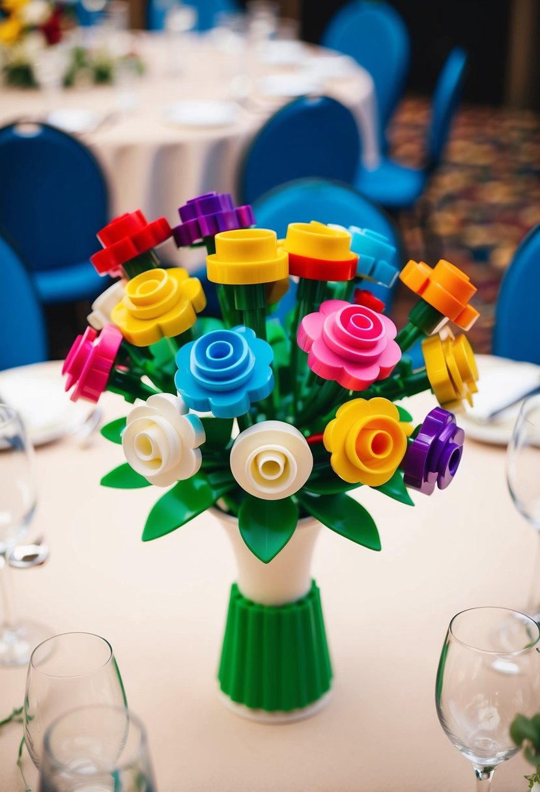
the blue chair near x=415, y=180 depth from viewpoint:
184.9 in
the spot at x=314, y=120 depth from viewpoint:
144.5 in
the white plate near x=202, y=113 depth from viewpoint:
159.1 in
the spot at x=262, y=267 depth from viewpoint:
60.5 in
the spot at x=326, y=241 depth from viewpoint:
61.9 in
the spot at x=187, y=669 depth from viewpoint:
68.7 in
